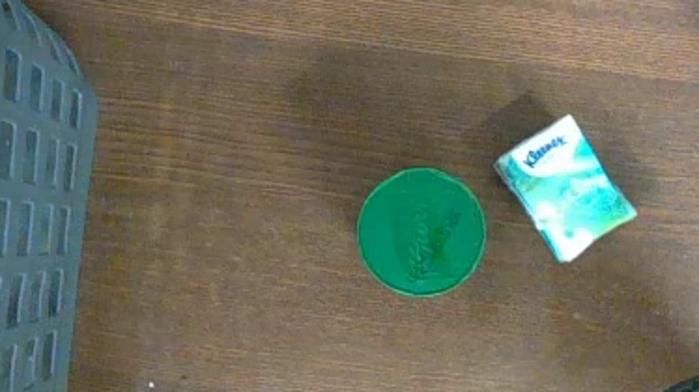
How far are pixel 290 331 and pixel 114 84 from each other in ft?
0.66

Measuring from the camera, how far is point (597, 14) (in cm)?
39.4

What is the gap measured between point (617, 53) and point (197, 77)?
27.6 centimetres

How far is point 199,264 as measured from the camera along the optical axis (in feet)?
1.32

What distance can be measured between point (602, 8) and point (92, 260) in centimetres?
37.4

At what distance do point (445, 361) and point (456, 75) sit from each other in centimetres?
18.5

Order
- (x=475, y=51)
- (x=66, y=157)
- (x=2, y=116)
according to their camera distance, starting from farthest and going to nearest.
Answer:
1. (x=475, y=51)
2. (x=66, y=157)
3. (x=2, y=116)

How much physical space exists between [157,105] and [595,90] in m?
0.29

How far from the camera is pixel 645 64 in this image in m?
0.39

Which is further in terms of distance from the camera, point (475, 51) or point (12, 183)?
point (475, 51)

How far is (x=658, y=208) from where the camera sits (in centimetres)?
37.9

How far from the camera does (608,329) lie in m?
0.38

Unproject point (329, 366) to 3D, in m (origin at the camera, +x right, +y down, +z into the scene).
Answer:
(-0.013, 0.111, 0.388)

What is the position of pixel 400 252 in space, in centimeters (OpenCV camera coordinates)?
(2.6, 2.9, 30.8)

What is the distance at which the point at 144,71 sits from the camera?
1.366 feet

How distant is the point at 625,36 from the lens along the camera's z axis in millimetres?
391

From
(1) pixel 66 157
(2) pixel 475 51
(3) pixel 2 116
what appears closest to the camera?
(3) pixel 2 116

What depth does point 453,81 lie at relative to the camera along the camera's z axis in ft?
1.31

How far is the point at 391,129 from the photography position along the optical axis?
399 millimetres

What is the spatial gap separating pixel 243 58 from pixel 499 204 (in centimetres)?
19.3

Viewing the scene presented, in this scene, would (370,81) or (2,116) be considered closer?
(2,116)

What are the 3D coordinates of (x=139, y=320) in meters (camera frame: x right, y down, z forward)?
(-0.138, 0.082, 0.402)

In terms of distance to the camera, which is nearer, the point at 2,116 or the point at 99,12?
the point at 2,116
